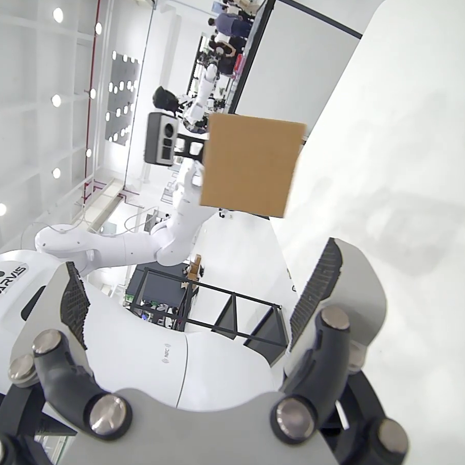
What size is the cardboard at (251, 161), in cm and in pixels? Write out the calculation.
Real size ≈ 8.1 cm
Opposite edges: (244, 211), (258, 118)
Size in pixels = √((258 − 244)² + (211 − 118)²) = 94 px
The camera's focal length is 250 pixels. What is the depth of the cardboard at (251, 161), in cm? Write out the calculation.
Depth = focal length × real size ÷ size in pixels = 250 × 8.1 ÷ 94 = 21.5 cm
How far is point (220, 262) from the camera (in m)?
4.26
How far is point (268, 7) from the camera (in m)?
0.70
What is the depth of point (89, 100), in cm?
583.2
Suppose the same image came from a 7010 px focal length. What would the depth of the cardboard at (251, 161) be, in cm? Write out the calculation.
Depth = focal length × real size ÷ size in pixels = 7010 × 8.1 ÷ 94 = 604.1 cm
